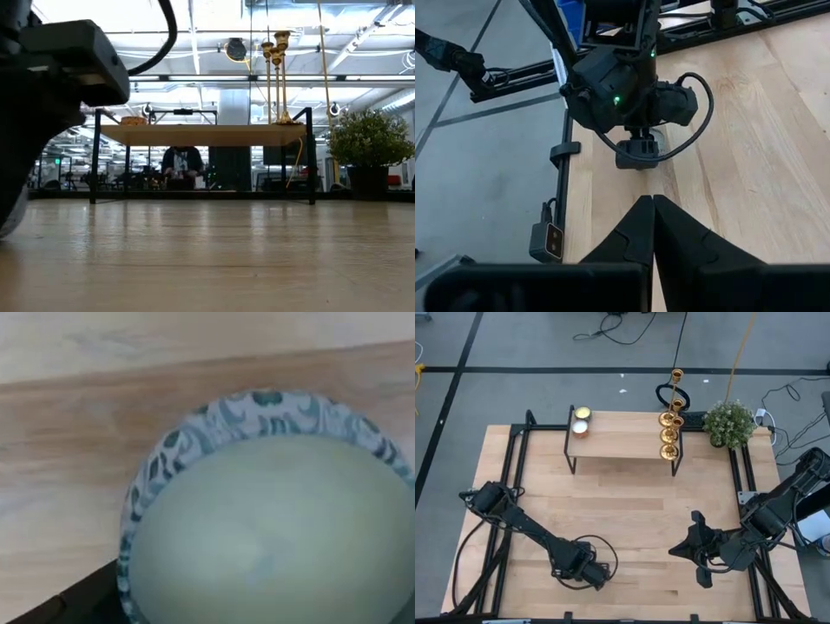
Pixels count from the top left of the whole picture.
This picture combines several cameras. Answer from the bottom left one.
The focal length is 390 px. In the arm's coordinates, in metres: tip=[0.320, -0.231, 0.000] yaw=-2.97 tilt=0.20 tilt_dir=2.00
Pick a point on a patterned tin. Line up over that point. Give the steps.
Patterned tin: at (278, 550)
Going straight down, the gripper lands at: (256, 555)
Gap right in the picture ≈ 0.001 m
Gap up in the picture ≈ 0.018 m
Picture right, in the arm's axes = (cos(yaw), sin(yaw)) = (cos(-2.97), sin(-2.97)) = (-0.985, -0.171)
Picture up, in the arm's axes = (-sin(yaw), cos(yaw)) = (0.171, -0.985)
Move = gap right · picture right + gap up · picture up = 0.001 · (-0.985, -0.171) + 0.018 · (0.171, -0.985) = (0.002, -0.018) m
New position = tip + move = (0.320, -0.231) + (0.002, -0.018) = (0.322, -0.249) m
Distance to move = √(0.002² + (-0.018)²) = 0.018 m
Lined up before the move (within 0.02 m)? 0.018 < 0.02, so yes
